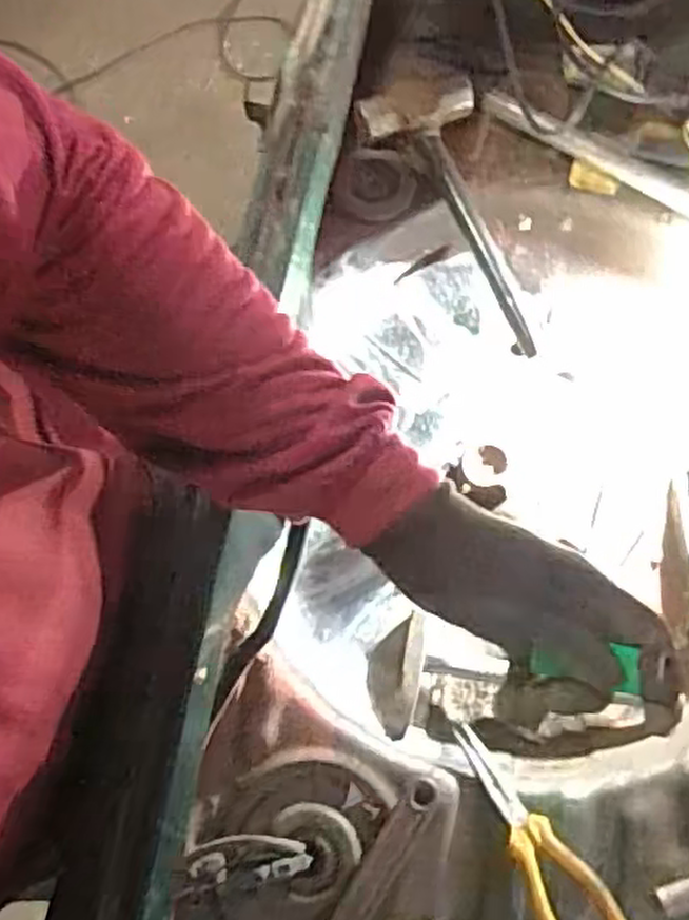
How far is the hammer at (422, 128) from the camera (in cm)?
89.4
